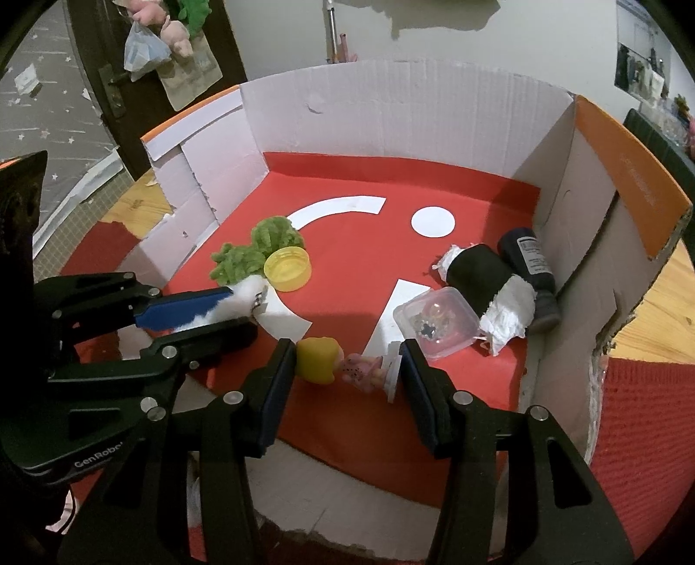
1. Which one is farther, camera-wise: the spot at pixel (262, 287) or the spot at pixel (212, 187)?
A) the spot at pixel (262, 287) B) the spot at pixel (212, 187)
B
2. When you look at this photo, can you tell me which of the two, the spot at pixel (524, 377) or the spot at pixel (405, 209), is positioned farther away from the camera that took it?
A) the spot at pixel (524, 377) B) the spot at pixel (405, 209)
B
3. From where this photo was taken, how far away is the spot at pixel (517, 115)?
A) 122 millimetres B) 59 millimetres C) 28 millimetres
A
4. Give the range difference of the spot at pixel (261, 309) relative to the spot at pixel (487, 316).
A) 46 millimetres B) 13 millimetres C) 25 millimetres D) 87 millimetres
A
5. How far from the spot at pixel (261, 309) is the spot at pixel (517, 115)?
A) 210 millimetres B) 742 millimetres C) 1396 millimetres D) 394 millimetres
A
